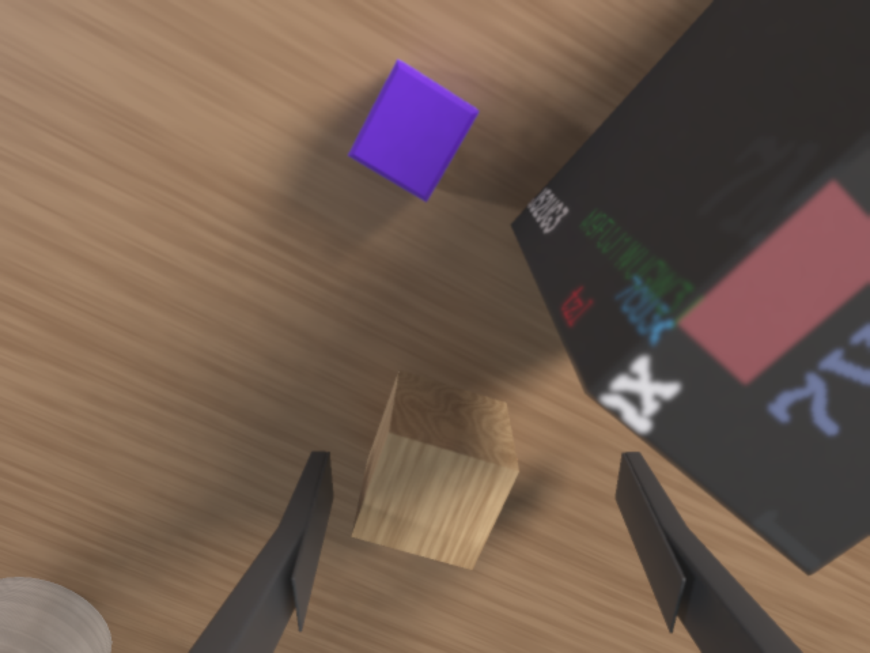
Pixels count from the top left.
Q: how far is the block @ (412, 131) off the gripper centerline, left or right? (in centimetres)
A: 1.5 cm left
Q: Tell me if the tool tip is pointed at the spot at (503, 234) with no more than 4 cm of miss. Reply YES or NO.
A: NO
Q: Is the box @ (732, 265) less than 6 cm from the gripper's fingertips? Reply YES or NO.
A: NO
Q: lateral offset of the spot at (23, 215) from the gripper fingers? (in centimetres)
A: 11.3 cm left
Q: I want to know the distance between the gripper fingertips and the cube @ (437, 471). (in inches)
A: 0.8 in
